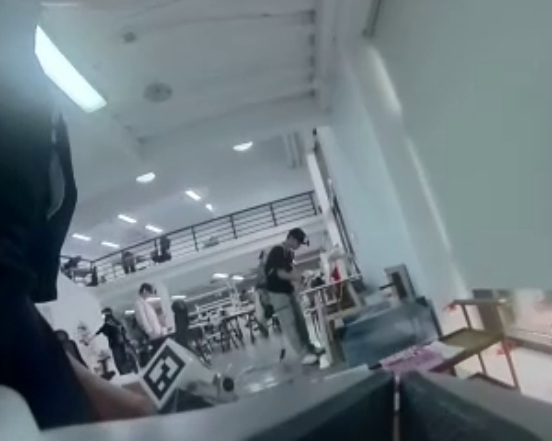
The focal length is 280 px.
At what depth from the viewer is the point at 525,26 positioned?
486 millimetres

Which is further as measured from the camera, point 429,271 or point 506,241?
point 429,271

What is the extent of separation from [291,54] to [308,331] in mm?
2643

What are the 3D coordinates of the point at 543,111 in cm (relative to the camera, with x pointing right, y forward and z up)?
(70.1, 50.9, 33.8)

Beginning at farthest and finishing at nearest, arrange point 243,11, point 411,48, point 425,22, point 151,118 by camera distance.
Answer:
point 151,118
point 243,11
point 411,48
point 425,22

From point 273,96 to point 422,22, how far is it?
1.864m

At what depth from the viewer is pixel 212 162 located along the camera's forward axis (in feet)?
16.625

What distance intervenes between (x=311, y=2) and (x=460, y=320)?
7.579 feet

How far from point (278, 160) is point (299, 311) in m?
2.876

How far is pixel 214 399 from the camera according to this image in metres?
0.288

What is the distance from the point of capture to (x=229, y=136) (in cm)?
290.5

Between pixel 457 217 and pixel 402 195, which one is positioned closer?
pixel 457 217

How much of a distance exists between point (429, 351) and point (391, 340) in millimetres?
537

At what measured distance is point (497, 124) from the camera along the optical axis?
723 mm

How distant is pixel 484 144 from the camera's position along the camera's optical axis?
0.826 metres

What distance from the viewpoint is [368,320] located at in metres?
1.314

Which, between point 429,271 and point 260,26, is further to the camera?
point 260,26

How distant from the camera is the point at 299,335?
2.889 metres

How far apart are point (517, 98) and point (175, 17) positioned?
2051 mm

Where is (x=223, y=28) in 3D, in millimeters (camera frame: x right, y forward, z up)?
(-461, 1913, 1329)

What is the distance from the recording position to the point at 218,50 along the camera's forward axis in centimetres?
210.3

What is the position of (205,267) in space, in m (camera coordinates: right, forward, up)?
(-1.254, 5.184, -0.796)

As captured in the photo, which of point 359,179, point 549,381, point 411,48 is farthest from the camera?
point 359,179
